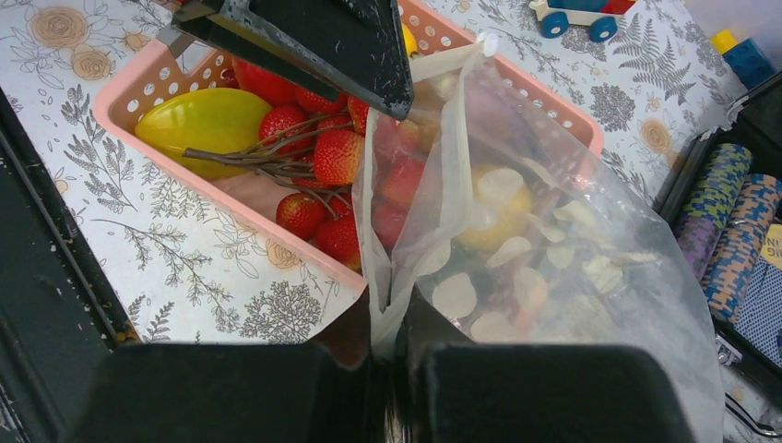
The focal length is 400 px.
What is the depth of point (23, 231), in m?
0.273
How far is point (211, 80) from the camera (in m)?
0.301
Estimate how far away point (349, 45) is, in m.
0.132
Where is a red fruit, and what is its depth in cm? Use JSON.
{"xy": [300, 209], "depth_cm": 27.9}
